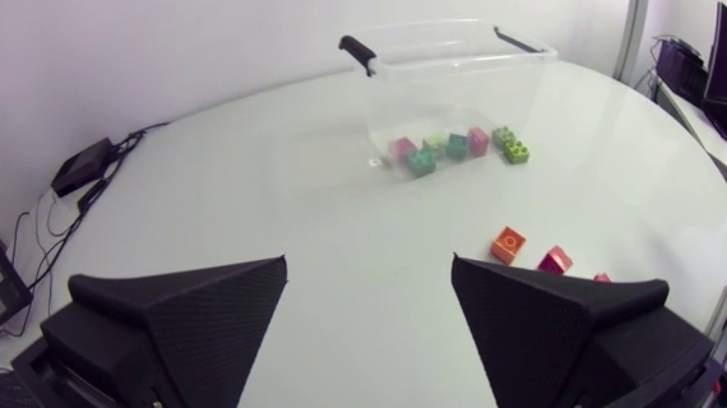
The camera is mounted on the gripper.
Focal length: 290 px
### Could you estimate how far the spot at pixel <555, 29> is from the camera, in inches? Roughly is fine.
28

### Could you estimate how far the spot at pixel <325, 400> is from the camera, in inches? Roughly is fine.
9

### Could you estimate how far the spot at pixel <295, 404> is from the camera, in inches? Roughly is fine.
9

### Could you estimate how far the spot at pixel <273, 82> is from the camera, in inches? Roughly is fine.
26

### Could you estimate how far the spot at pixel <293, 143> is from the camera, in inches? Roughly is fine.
20

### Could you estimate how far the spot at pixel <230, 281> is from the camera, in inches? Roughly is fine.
3

